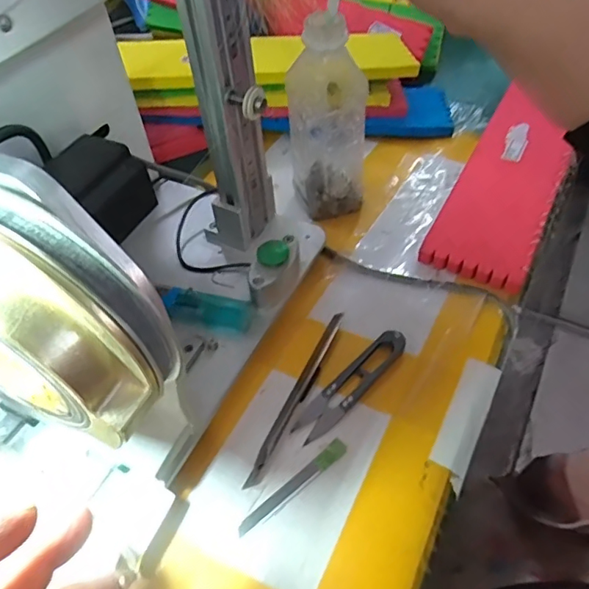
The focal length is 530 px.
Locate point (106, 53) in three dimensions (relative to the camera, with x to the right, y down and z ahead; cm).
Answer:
(-14.0, -18.0, 39.3)

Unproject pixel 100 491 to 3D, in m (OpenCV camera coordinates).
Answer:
(-0.107, 0.109, 0.291)

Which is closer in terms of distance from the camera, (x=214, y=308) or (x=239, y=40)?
(x=239, y=40)

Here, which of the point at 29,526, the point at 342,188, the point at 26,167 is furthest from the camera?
the point at 342,188

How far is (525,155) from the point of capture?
48.7 centimetres

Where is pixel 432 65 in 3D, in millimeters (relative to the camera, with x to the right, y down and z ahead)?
(159, -264, 607)

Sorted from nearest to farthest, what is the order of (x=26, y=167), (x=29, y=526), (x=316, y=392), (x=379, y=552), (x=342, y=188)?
1. (x=29, y=526)
2. (x=26, y=167)
3. (x=379, y=552)
4. (x=316, y=392)
5. (x=342, y=188)

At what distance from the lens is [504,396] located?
3.696 ft

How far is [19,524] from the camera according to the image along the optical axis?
158mm

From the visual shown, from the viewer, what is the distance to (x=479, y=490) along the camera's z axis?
52.5 cm

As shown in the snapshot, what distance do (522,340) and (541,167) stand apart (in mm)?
762

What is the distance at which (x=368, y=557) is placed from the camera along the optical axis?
286 mm

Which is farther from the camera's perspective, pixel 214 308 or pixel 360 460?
pixel 214 308

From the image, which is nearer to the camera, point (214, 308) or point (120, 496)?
point (120, 496)

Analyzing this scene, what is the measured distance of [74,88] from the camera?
1.235ft

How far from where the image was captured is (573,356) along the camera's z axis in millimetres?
1014

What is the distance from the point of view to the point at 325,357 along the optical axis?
1.215 feet

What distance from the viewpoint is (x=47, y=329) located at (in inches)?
7.07

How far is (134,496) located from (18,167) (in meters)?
0.190

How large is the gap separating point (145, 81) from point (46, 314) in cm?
37.4

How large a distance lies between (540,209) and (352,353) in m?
0.213

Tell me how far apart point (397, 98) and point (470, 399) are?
0.328m

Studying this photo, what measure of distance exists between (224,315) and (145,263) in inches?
3.28
